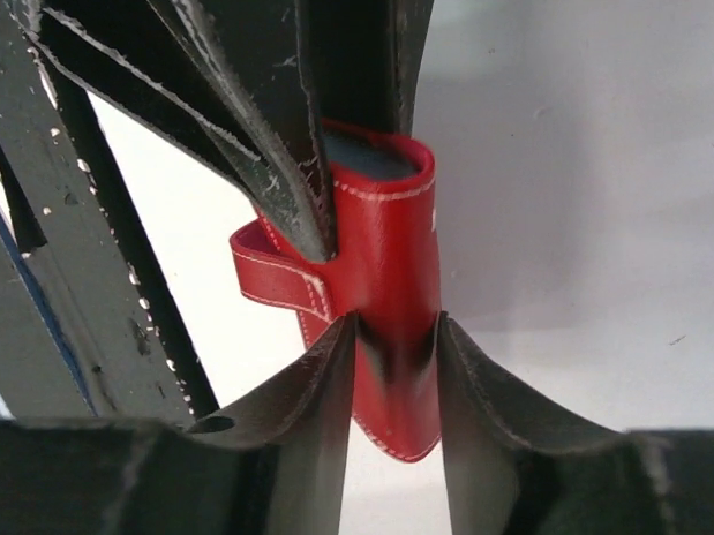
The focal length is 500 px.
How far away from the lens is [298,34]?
81 millimetres

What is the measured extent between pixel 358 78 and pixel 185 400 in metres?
0.20

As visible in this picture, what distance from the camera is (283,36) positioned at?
0.260ft

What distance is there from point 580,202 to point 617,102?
35mm

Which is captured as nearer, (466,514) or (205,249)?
(466,514)

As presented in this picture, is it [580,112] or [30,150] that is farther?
[30,150]

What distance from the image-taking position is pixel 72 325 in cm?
26.3

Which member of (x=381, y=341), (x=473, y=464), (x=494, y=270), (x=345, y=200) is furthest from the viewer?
(x=494, y=270)

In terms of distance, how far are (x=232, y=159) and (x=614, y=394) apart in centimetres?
16.8

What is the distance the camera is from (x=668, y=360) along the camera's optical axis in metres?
0.18

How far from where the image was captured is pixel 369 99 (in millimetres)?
120

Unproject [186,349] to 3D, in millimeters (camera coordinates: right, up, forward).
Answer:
(-83, -40, 250)

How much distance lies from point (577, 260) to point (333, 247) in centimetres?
10.1

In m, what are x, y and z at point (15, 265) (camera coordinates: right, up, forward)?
(-0.166, 0.001, 0.256)

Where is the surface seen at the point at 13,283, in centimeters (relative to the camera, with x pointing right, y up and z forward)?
(-17.0, -0.8, 26.1)

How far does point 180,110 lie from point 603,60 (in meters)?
0.13

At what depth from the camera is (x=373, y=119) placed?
0.404ft

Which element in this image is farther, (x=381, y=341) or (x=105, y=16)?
(x=381, y=341)

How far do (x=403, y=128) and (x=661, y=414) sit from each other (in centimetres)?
15.8

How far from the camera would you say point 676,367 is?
180 millimetres

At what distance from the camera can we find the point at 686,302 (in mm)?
171

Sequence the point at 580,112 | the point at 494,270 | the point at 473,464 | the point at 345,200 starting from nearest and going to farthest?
the point at 473,464, the point at 345,200, the point at 580,112, the point at 494,270

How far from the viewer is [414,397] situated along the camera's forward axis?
15.1 centimetres
